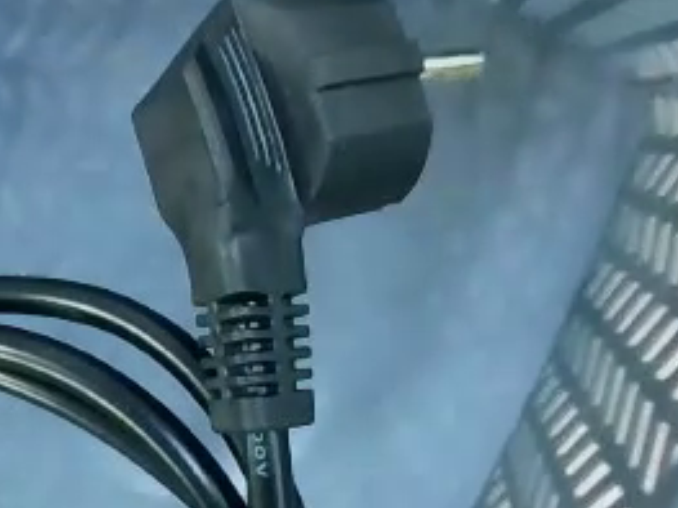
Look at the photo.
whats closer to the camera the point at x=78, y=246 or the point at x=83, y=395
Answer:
The point at x=83, y=395.
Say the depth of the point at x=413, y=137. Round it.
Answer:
14 centimetres.
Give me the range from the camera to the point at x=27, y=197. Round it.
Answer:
28 centimetres.
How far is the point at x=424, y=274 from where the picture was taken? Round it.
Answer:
28 centimetres.
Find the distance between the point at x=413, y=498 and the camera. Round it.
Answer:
29 centimetres.
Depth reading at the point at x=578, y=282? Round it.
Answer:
27 centimetres.
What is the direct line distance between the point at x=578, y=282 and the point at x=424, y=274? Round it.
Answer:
5 centimetres.
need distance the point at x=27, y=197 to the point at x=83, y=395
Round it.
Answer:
16 centimetres.
